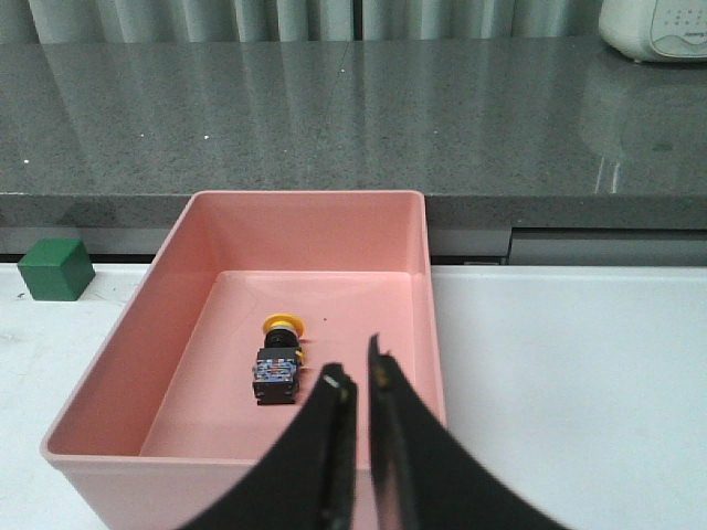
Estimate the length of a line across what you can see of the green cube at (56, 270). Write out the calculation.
Real size ~ 6.6 cm
Edge pixels: (56, 239), (56, 299)
Size in pixels = 299 - 239 = 60 px
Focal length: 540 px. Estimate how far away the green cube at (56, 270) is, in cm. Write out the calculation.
Distance = focal length * real size / size in pixels = 540 * 6.6 / 60 = 59.4 cm
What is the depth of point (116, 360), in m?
0.400
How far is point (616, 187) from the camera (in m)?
0.574
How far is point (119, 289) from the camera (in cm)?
60.6
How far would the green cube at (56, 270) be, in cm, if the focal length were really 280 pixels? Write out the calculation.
Distance = focal length * real size / size in pixels = 280 * 6.6 / 60 = 30.8 cm
